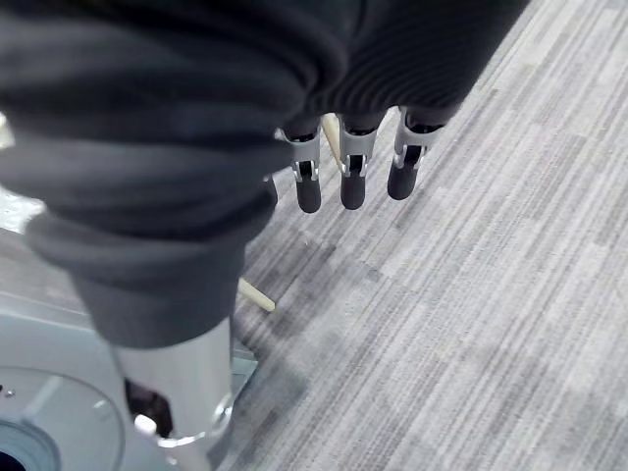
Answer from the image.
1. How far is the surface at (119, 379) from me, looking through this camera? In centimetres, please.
35.2 cm.
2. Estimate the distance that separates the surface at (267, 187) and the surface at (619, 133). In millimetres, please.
848 mm.
